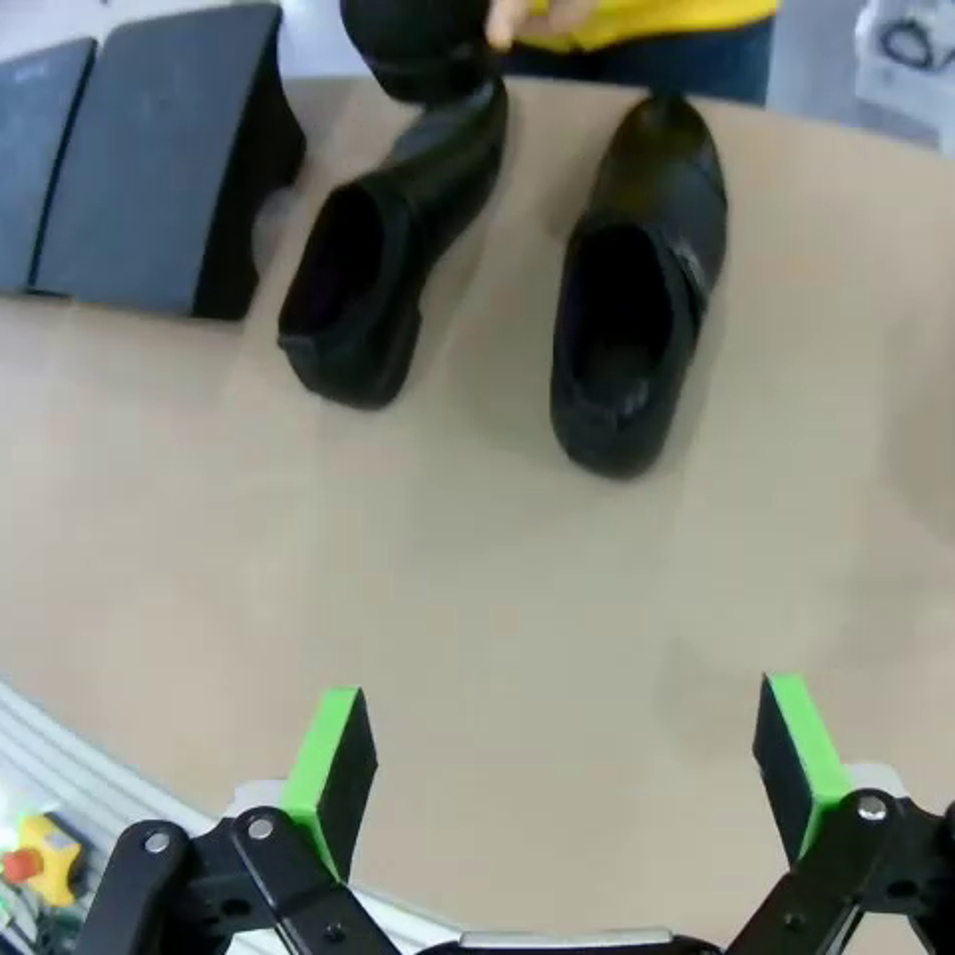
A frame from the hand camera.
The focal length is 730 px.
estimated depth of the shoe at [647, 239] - 371 millimeters
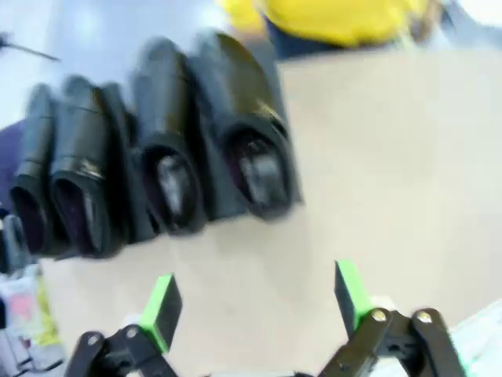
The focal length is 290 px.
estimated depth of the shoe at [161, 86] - 321 millimeters
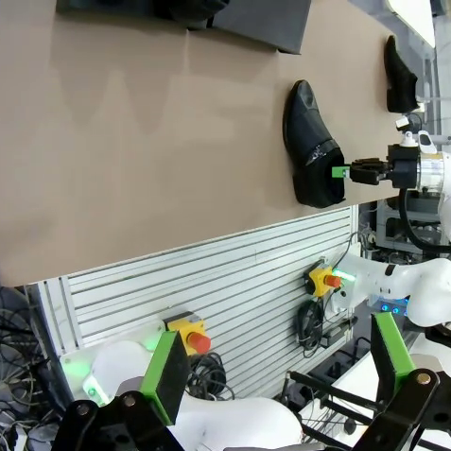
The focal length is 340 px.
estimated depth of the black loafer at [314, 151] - 675 millimeters
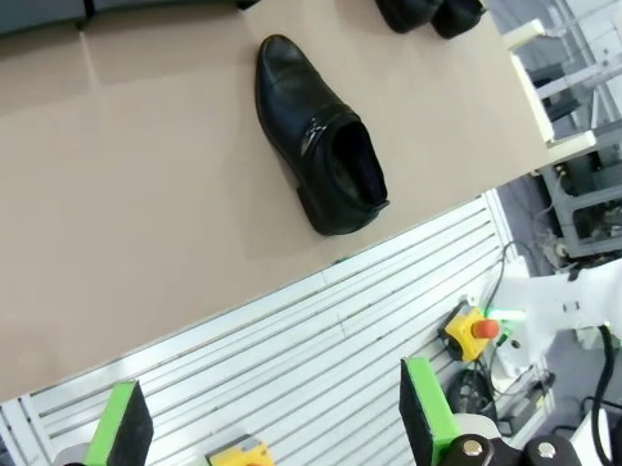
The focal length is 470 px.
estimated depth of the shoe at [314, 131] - 511 millimeters
